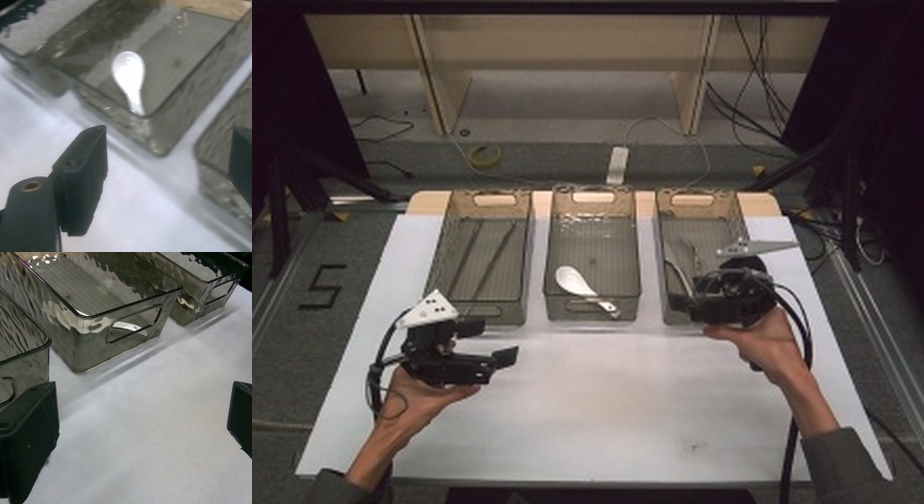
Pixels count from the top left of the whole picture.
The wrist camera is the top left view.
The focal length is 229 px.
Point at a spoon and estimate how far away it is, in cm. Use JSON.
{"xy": [129, 73], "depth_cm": 30.2}
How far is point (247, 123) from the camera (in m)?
0.245
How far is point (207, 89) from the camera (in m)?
0.245
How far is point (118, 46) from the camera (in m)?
0.320
